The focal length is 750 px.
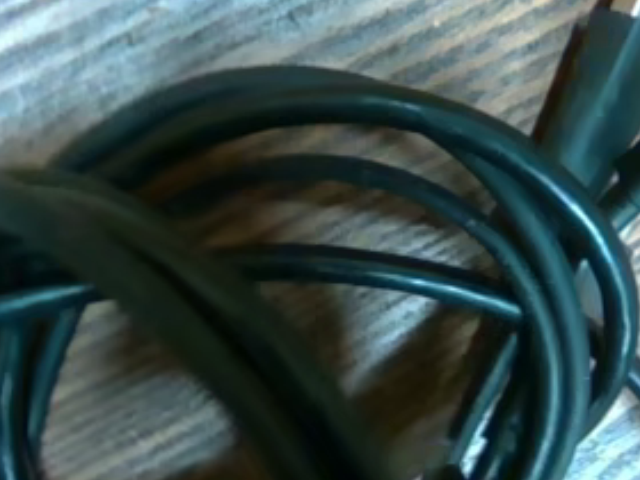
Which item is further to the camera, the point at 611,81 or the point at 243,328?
the point at 611,81

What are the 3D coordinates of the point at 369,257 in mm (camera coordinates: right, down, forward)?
(7, 2, 105)

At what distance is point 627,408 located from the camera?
0.122 m

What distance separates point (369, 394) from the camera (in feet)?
0.383

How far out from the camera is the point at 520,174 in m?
0.098

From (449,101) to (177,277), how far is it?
4.2 centimetres

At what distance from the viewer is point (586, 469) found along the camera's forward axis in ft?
0.407

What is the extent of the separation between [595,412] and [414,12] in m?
0.066

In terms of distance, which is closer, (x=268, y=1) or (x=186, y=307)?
(x=186, y=307)

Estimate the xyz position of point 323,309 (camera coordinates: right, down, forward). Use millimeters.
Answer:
(1, 11, 113)

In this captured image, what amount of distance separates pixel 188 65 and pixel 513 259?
0.053 m

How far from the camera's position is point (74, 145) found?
10.2cm

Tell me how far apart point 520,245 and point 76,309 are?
6.2 centimetres

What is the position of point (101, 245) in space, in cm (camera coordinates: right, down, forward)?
(-2.3, 0.1, 8.2)

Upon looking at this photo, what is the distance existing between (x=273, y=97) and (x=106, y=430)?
57 millimetres

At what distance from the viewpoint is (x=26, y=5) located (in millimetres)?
102

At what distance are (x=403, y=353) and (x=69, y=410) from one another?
0.166 ft

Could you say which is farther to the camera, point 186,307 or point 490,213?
point 490,213

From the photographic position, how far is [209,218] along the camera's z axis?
109mm

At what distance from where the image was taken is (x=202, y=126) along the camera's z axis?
99 mm

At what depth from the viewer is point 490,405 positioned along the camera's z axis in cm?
11.1
